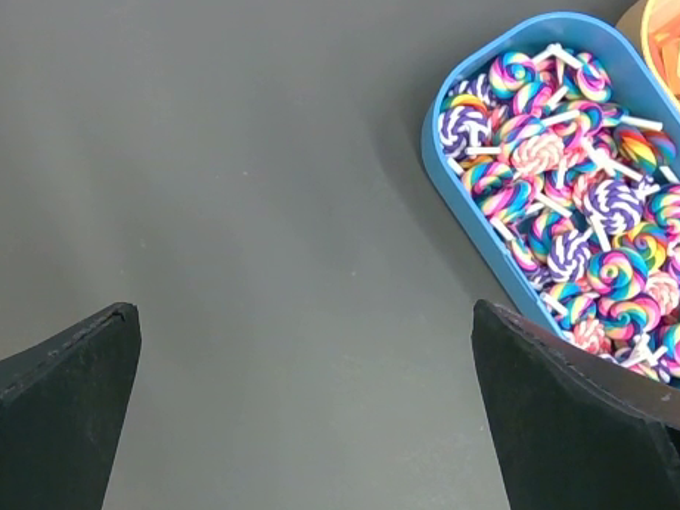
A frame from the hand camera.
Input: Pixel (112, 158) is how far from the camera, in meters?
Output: 0.294m
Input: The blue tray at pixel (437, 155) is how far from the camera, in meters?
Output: 0.258m
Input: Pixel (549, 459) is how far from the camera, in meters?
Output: 0.105m
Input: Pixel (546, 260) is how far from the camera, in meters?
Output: 0.279m
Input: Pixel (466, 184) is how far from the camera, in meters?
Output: 0.267m
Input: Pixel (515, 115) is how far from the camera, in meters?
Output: 0.272m
